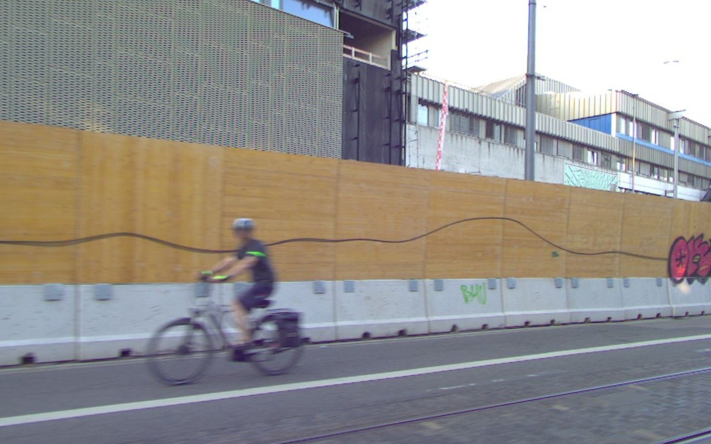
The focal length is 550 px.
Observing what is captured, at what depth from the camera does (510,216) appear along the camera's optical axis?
1173 centimetres

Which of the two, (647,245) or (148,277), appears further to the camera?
(647,245)

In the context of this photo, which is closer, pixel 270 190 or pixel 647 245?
pixel 270 190

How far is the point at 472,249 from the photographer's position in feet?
36.5

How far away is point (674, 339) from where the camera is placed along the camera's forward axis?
372 inches

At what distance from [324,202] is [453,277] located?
3227 mm

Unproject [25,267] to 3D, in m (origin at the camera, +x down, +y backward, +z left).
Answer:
(0.57, -7.02, 4.30)

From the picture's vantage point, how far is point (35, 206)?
23.2ft

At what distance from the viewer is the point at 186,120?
24072 mm

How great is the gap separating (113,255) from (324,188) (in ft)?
11.5

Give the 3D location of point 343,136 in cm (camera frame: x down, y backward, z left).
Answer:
(-451, -3041, 65)

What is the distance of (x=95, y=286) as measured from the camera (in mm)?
7386

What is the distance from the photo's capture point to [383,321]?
978 centimetres

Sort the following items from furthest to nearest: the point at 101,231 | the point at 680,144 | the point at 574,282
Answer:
the point at 680,144
the point at 574,282
the point at 101,231

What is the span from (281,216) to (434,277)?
3359 millimetres

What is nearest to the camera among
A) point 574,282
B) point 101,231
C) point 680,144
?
point 101,231

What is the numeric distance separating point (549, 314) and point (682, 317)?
400 centimetres

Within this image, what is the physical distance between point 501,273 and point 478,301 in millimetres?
925

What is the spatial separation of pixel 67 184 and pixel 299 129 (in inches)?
832

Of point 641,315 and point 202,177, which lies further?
point 641,315

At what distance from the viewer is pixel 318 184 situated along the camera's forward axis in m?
9.23

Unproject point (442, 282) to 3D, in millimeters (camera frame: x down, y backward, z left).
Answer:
(1134, -10688, -1687)

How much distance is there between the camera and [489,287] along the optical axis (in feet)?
37.2
